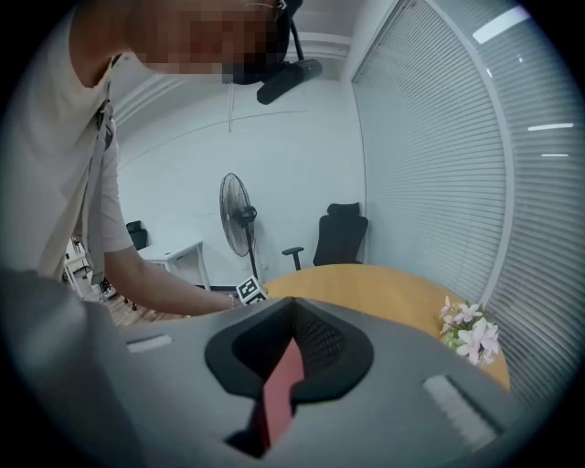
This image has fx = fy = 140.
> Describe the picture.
A fisheye view over a grey gripper shows a person leaning in at the left of an office with a round wooden table, flowers, a black fan, an office chair and a wall of blinds.
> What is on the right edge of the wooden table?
It is a bunch of pale pink and white flowers.
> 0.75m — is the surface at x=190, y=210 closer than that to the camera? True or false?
false
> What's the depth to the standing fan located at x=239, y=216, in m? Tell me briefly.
About 1.24m from the camera.
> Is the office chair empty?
Yes, it's empty.
